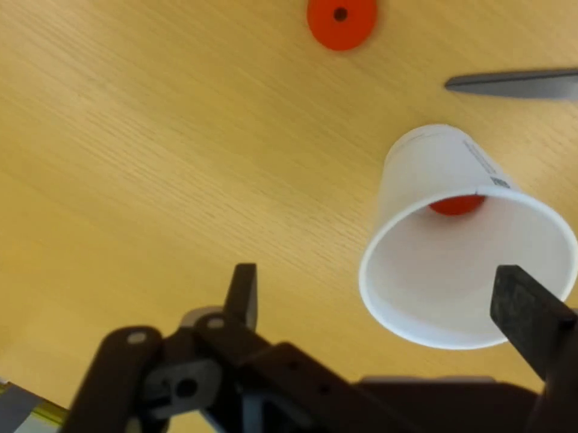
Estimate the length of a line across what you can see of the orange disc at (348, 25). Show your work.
Real size ≈ 3.5 cm
Opposite edges: (308, 25), (374, 25)
Size in the image = 374 - 308 = 66 px
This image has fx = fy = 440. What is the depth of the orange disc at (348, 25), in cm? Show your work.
Depth = focal length · real size / size in the image = 440 · 3.5 / 66 = 23.3 cm
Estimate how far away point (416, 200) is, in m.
0.173
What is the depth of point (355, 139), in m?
0.277
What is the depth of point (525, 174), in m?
0.275
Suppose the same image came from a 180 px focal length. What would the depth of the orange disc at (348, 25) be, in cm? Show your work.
Depth = focal length · real size / size in the image = 180 · 3.5 / 66 = 9.5 cm
